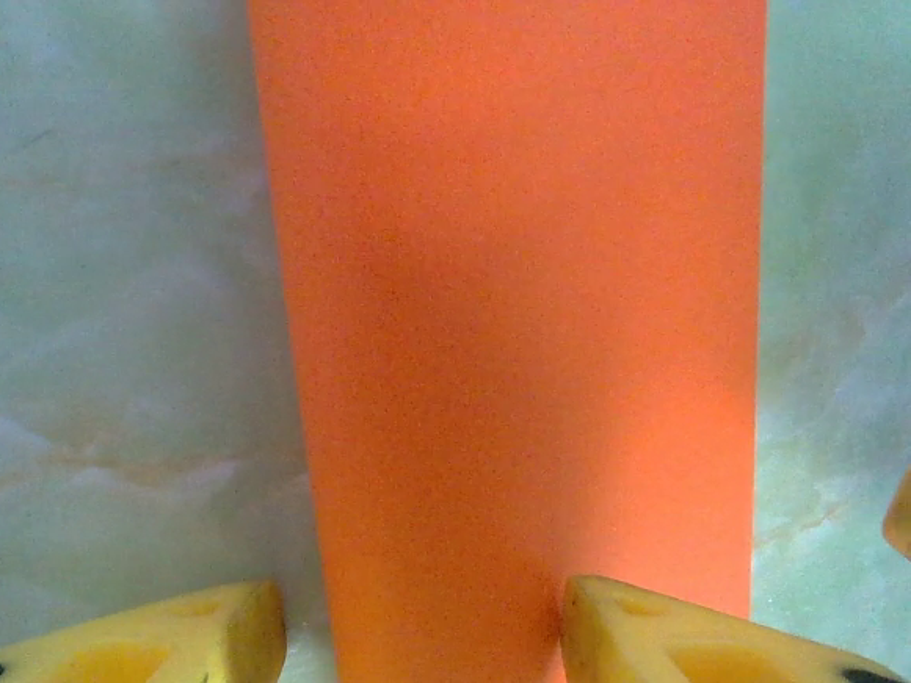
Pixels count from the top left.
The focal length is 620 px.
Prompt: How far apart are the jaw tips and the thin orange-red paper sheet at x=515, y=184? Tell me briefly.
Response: It's 60 millimetres.

